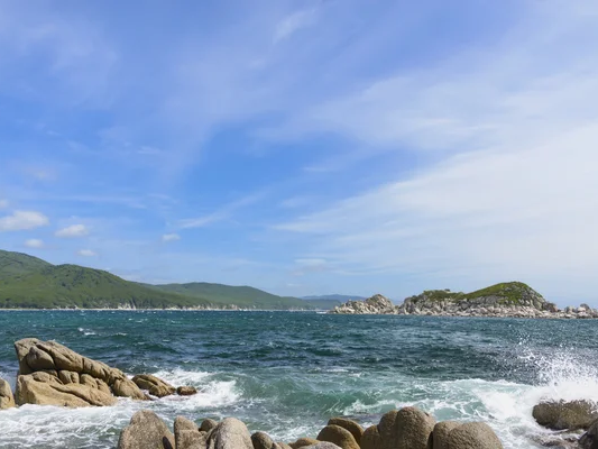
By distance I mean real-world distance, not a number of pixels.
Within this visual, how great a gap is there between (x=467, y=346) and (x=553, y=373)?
18.5 m

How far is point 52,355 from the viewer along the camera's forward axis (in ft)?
81.8

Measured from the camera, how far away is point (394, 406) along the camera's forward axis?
21.3 m

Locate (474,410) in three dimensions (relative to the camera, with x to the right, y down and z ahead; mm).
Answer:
(8113, 8615, 20614)

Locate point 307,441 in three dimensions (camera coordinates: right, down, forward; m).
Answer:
(0.27, 6.34, 13.10)

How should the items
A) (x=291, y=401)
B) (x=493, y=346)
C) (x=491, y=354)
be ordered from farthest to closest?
(x=493, y=346) → (x=491, y=354) → (x=291, y=401)

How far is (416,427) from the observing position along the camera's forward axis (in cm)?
1137

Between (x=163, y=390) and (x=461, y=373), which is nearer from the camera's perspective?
(x=163, y=390)

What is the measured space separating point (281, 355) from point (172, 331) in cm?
3712

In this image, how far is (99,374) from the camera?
24935 millimetres

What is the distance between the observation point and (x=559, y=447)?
14.8 meters

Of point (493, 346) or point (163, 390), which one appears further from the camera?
point (493, 346)

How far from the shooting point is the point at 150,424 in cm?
1252

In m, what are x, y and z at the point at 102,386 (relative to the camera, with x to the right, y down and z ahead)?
(-10.29, 8.52, 23.87)

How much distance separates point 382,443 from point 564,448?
7.28 meters

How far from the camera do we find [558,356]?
140 feet

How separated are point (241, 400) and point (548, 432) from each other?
1407 centimetres

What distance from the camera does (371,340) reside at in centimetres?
5599

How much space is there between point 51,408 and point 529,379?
27512mm

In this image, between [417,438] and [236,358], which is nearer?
[417,438]

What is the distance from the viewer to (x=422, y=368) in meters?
32.8

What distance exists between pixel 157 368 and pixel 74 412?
1228 cm

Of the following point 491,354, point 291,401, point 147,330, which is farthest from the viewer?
point 147,330
